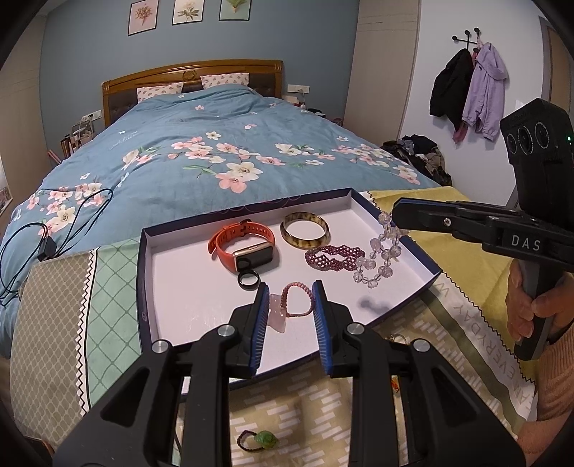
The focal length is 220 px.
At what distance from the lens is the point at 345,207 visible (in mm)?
331

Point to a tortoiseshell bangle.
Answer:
(305, 230)

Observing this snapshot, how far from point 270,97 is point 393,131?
1183 mm

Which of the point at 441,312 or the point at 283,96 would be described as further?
the point at 283,96

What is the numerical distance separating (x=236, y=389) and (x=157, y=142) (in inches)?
30.89

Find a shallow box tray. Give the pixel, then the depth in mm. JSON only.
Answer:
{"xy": [151, 273], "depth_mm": 201}

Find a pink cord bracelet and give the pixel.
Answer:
[296, 300]

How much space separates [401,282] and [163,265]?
27.1 cm

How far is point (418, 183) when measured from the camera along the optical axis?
67.5 cm

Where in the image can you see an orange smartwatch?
[244, 244]

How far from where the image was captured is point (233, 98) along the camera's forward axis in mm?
1455

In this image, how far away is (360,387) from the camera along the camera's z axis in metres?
0.05

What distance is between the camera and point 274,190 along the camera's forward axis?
490mm

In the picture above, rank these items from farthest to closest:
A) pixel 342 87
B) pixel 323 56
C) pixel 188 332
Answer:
1. pixel 342 87
2. pixel 323 56
3. pixel 188 332

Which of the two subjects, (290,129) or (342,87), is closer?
(290,129)

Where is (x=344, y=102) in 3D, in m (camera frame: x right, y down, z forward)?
(0.670, -1.559, 2.283)

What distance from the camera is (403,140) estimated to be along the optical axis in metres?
1.49

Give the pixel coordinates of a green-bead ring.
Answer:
[260, 440]

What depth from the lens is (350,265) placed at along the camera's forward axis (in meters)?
0.24

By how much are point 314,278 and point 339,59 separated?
2.65m

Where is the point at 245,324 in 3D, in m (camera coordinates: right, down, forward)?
(-0.018, 0.038, 0.084)

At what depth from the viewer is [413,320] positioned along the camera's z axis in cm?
19.0

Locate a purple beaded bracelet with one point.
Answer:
(332,257)
